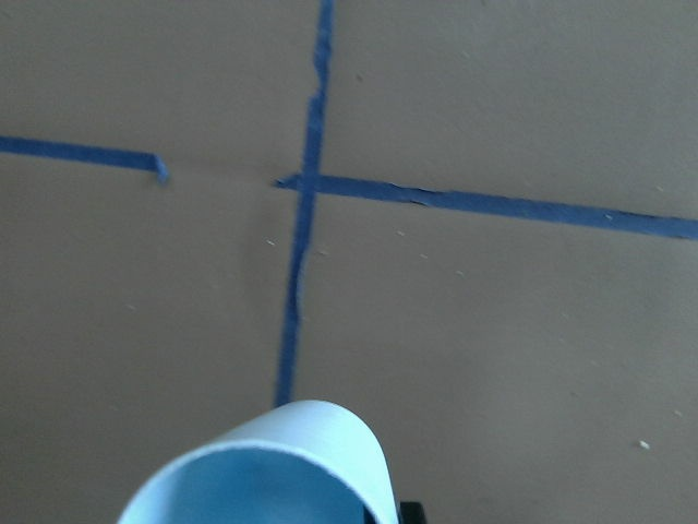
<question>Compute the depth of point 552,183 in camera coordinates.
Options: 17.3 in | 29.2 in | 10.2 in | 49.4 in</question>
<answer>10.2 in</answer>
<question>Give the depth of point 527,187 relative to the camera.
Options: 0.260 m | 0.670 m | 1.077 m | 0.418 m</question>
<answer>0.260 m</answer>
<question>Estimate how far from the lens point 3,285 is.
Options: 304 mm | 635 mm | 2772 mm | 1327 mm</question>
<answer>304 mm</answer>
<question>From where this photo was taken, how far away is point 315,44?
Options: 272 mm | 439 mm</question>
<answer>272 mm</answer>
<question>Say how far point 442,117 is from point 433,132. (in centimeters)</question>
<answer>0.9 cm</answer>
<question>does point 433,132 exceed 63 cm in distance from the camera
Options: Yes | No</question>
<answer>No</answer>
